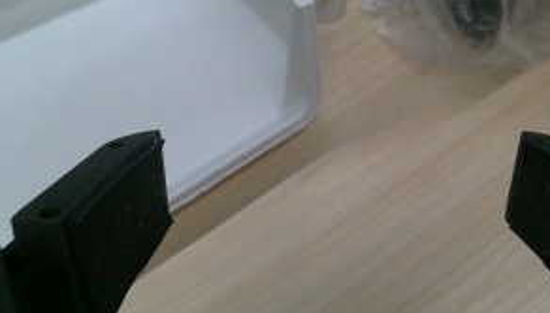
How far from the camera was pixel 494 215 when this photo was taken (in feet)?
0.661

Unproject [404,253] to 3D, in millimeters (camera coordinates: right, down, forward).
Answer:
(63, 48, 196)

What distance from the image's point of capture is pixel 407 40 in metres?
0.257

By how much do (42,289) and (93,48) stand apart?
233 millimetres

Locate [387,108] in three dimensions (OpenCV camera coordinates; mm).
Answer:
(66, -28, 236)

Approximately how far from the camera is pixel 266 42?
0.869ft

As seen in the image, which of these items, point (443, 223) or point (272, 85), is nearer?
point (443, 223)

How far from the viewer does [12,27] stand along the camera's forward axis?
0.924ft

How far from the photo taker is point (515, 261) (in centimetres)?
19.0

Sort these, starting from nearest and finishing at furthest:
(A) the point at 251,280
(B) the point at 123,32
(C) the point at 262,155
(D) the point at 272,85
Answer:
(A) the point at 251,280, (C) the point at 262,155, (D) the point at 272,85, (B) the point at 123,32

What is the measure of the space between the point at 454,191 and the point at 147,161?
17.2 cm

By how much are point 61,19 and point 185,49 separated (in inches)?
3.56

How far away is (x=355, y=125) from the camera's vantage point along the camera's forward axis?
0.232 meters

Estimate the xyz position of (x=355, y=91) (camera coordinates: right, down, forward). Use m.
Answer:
(0.049, -0.039, 0.244)

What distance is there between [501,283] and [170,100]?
0.203 m

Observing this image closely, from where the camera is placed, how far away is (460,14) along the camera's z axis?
10.38 inches

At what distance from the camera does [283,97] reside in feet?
0.739

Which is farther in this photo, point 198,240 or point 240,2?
point 240,2

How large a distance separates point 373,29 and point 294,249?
6.17 inches

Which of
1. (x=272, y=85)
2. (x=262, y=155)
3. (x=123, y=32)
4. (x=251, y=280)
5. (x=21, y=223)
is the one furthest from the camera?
(x=123, y=32)

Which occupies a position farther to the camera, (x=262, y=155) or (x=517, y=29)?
(x=517, y=29)

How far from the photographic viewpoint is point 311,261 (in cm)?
19.8

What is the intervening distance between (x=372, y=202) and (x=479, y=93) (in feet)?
0.330
